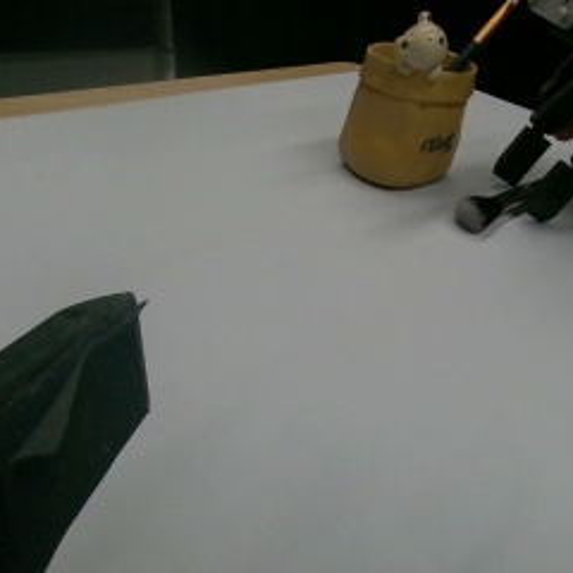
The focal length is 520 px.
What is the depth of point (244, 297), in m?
0.240
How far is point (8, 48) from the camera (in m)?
1.422
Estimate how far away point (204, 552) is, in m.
0.146
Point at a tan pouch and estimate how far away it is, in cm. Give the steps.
Location: (399, 134)
Endpoints: (385, 187), (417, 74)
Apparent span = sqrt((417 - 385)^2 + (187 - 74)^2) = 117 px
Physical span: about 7.2 cm
Distance from the camera = focal length * physical span / apparent span = 520 * 7.2 / 117 = 32.0 cm
